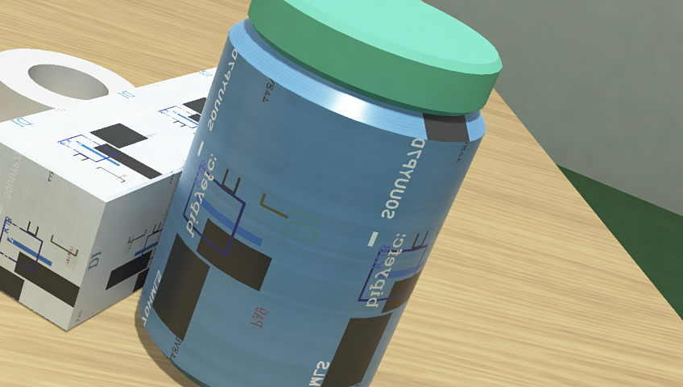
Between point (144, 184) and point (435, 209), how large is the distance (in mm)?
83

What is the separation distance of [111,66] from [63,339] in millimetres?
232

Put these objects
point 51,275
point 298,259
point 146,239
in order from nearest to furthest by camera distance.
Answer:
point 298,259 < point 51,275 < point 146,239

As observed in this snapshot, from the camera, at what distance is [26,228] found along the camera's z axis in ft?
0.943

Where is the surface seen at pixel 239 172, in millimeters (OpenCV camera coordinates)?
(-26, -5, 265)

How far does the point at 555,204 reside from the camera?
551mm

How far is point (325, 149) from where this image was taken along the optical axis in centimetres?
25.4

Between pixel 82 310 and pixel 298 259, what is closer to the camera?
pixel 298 259

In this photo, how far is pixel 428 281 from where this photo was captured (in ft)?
1.338

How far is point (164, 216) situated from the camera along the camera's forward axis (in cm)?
31.5

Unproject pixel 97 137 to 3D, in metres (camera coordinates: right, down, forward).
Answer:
(-0.073, -0.017, 0.308)

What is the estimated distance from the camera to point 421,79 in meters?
0.251

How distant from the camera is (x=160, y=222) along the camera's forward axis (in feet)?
1.031

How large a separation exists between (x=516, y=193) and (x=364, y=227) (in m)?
0.294

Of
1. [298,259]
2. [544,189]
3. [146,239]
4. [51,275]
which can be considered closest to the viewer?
[298,259]

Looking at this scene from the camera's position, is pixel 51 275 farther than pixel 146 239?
No

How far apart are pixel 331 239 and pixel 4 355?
0.305ft

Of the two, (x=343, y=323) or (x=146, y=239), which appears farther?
(x=146, y=239)

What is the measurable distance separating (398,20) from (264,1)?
1.43 inches

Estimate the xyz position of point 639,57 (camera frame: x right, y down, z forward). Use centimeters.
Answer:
(104.0, -47.4, 357.8)

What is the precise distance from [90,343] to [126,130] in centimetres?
6.9

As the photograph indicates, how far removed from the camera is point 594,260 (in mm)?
496

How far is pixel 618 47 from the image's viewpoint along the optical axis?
357.7cm
